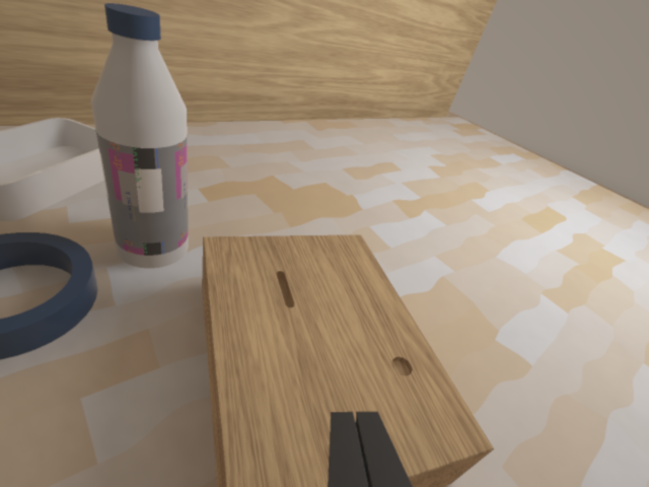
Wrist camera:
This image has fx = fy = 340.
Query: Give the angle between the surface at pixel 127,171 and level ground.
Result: 90°.
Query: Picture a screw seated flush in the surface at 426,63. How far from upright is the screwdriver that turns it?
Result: 90°.
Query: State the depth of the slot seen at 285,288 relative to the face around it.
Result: 0.007 metres.
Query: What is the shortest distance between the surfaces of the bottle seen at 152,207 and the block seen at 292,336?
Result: 0.037 metres.
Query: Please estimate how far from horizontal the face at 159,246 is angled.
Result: 90°.
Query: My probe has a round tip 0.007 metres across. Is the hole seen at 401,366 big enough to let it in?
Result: Yes.
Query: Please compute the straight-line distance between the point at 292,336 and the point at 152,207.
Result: 0.151 metres.
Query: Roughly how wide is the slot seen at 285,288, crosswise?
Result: 0.007 metres.
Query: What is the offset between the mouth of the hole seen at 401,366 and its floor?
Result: 0.004 metres.
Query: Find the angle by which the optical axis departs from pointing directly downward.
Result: 54°.
